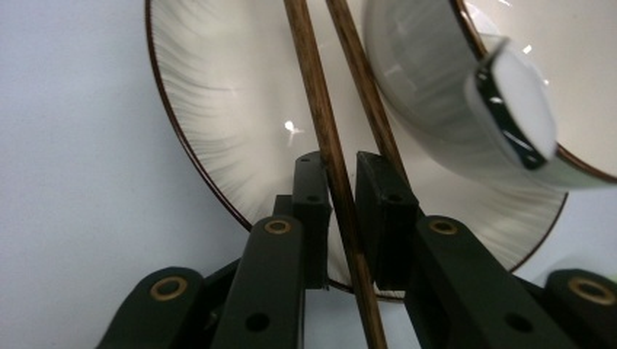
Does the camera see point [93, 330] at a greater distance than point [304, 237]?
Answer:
Yes.
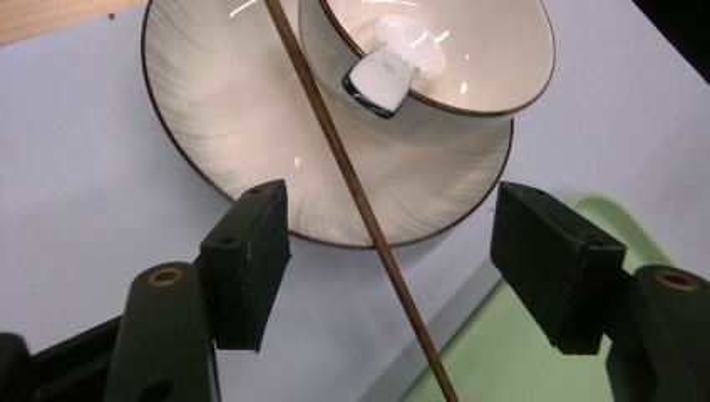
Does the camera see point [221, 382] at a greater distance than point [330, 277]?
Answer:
No.
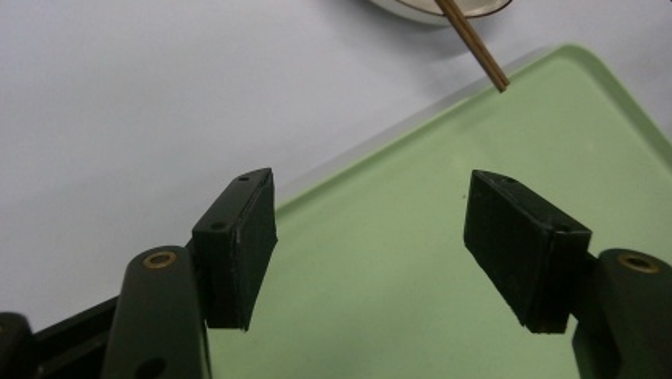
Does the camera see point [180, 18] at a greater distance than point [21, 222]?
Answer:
Yes.
